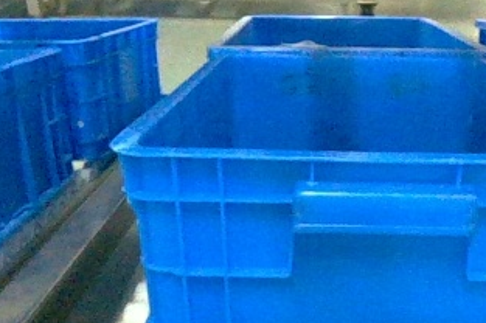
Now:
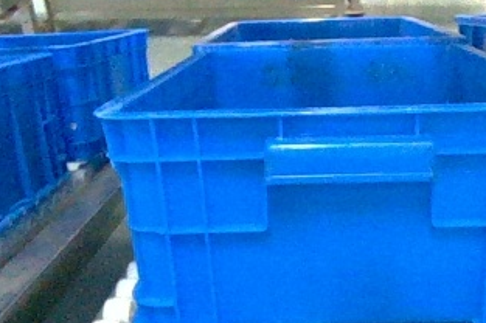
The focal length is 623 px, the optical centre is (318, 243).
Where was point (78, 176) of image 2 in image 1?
[83, 175]
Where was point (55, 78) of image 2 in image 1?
[62, 75]
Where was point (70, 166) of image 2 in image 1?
[75, 165]
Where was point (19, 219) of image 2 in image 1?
[22, 225]
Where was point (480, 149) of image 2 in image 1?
out of view
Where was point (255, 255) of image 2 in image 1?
[276, 300]
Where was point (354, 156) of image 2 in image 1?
[390, 206]
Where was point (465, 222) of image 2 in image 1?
out of view
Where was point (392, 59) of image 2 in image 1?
[415, 72]
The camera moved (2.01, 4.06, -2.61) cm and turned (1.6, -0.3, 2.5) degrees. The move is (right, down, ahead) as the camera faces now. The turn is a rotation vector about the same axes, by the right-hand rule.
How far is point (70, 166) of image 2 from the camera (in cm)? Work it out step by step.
Same point in image 1: (75, 165)
Lens distortion: small
Without the rotation = (75, 165) rotated by (-1.6, 0.3, -2.5) degrees = (77, 193)
Disparity in y = 193 - 166 = 27 px
Pixels from centre = 193 - 243 = -50 px
Depth = (focal length × move down - pixels from centre × move ahead) / disparity = (623 × 4.06 - (-50) × (-2.61)) / 27 = (2529.38 - 130.5) / 27 = 2398.88 / 27 = 88.8 cm
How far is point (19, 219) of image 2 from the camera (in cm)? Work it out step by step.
Same point in image 1: (22, 225)
Lens distortion: small
Without the rotation = (22, 225) rotated by (-1.6, 0.3, -2.5) degrees = (26, 255)
Disparity in y = 255 - 219 = 36 px
Pixels from centre = 255 - 243 = 12 px
Depth = (focal length × move down - pixels from centre × move ahead) / disparity = (623 × 4.06 - 12 × (-2.61)) / 36 = (2529.38 - (-31.32)) / 36 = 2560.7 / 36 = 71.1 cm
